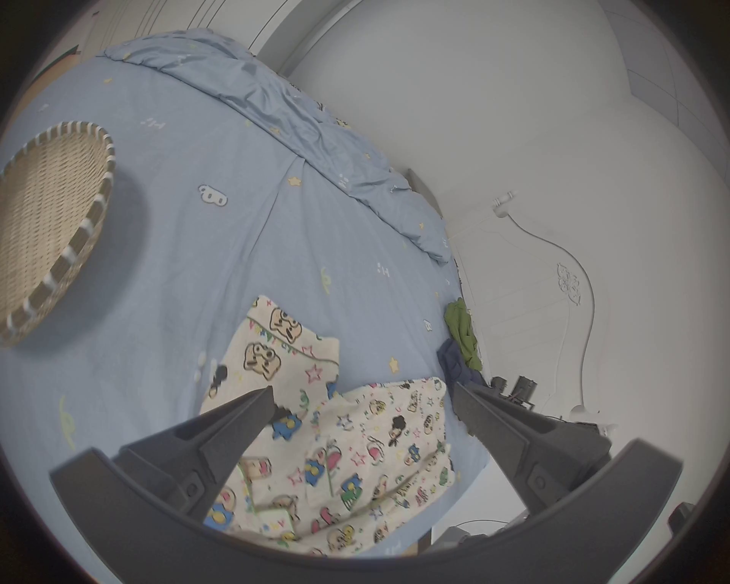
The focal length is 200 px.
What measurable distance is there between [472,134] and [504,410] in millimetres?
1834

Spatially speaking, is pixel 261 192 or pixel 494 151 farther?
pixel 494 151

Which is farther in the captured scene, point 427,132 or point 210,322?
point 427,132

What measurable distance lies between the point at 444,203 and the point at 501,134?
76.6cm

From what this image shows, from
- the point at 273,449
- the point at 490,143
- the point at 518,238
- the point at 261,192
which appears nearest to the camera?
the point at 273,449

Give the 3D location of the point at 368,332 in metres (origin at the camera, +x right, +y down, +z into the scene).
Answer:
(0.009, 0.080, 0.393)

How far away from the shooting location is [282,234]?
0.323 meters

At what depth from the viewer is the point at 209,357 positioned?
0.591 feet

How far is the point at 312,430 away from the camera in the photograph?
0.226m

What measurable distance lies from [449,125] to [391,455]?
1.834 metres

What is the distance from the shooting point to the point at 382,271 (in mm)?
515

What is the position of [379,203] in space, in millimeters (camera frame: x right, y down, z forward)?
(48, -288, 611)

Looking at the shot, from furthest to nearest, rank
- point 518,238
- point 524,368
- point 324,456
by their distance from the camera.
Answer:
point 518,238 > point 524,368 > point 324,456

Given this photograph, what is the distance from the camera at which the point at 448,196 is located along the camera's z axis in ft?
5.236

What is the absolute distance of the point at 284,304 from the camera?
0.281 meters

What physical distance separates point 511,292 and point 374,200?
85.3 cm

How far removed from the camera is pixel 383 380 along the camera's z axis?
0.372 m

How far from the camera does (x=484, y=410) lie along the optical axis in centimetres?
6.6

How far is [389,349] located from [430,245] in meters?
0.556

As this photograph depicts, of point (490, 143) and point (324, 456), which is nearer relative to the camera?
point (324, 456)

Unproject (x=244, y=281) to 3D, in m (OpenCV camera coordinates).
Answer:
(-0.165, -0.015, 0.246)

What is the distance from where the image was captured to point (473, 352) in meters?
0.657

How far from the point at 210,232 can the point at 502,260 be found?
1265mm
